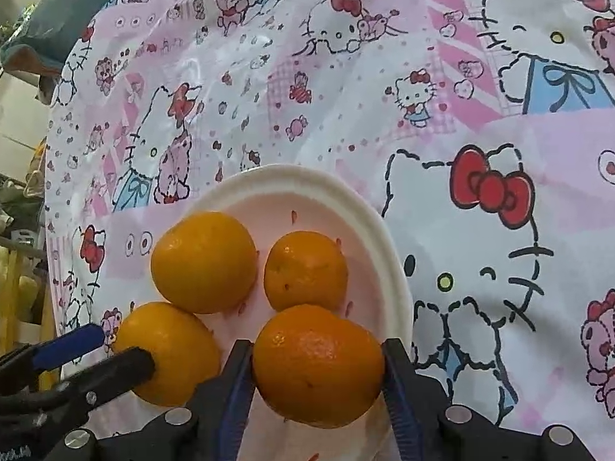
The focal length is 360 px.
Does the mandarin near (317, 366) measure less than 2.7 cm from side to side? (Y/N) N
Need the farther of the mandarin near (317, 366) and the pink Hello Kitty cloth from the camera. The pink Hello Kitty cloth
